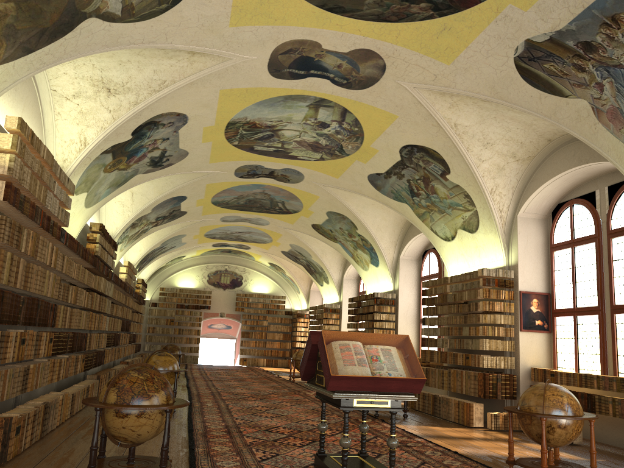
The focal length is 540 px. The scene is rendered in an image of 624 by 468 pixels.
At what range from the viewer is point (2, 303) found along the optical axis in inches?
303

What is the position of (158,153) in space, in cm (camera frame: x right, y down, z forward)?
(-414, -246, 1453)

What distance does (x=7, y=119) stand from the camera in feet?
25.3

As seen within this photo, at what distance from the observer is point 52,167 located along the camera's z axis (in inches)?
380

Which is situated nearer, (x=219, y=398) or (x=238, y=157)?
(x=219, y=398)

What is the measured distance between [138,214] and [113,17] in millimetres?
11812

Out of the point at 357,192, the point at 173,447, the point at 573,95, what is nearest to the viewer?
the point at 173,447

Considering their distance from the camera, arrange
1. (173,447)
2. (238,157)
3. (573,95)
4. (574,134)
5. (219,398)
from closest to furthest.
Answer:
(173,447) < (573,95) < (574,134) < (219,398) < (238,157)

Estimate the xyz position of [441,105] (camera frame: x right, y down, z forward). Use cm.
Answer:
(285, -308, 1191)

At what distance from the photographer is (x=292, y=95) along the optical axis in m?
12.7

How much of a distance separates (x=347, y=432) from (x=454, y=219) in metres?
9.89

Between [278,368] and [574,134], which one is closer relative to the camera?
[574,134]

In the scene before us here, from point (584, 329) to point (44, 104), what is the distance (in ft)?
41.6

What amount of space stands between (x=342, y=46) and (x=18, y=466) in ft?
28.9

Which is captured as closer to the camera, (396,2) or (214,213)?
(396,2)

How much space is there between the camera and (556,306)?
44.0 feet

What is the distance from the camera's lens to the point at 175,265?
36.8 meters

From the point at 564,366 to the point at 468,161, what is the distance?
5421 mm

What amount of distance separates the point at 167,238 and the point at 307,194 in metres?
9.67

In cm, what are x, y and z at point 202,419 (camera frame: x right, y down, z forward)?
(-238, 381, 1177)

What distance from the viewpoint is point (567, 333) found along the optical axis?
1294cm

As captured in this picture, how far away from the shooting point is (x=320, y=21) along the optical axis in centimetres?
969

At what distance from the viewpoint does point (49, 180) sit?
9581mm
